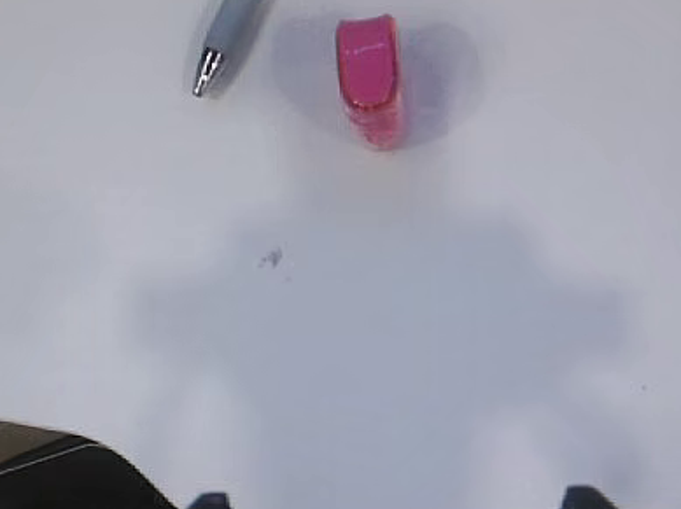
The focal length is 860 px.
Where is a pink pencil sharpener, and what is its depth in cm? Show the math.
Pixel: (370, 74)
Edge pixels: (366, 17), (373, 146)
Apparent size = √((373 − 366)² + (146 − 17)²) = 129 px
True size ≈ 4.1 cm
Depth = focal length × true size / apparent size = 860 × 4.1 / 129 = 27.3 cm
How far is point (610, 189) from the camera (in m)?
0.291
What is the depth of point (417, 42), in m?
0.301
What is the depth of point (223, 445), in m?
0.299
